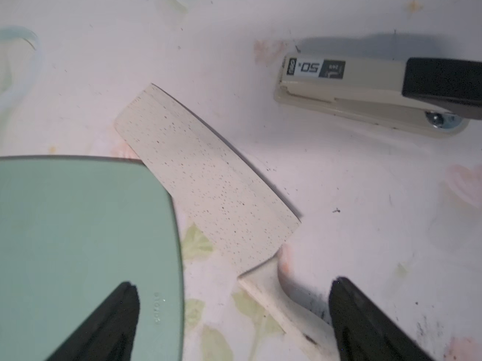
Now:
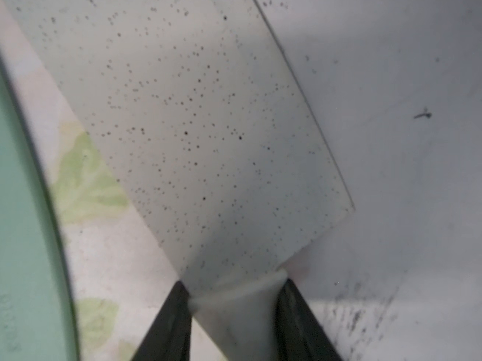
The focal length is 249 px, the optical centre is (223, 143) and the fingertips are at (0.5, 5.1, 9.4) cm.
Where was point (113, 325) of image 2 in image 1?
[201, 315]
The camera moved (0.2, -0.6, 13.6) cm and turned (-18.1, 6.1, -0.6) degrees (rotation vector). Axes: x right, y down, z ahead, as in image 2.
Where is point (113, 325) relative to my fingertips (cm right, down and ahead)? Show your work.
Same point in image 1: (201, 315)
Lens distortion: small
Without the rotation = (201, 315) rotated by (18.1, -6.1, 0.6) degrees = (178, 218)
Shift in y = 218 - 325 = -107 px
Pixels from centre = 218 - 143 = 75 px
Depth = (focal length × move down - pixels from centre × move ahead) / shift = (249 × (-0.6) - 75 × 13.6) / (-107) = (-149.4 - 1020) / (-107) = -1169.4 / (-107) = 10.9 cm
Right of the camera ≈ -4.9 cm
Down from the camera ≈ 7.4 cm
Offset = (right, down, depth) - fingertips = (-4.9, 7.4, 10.9) - (0.5, 5.1, 9.4) = (-5.4, 2.3, 1.5) cm
Would the fingertips close on that exact spot? no
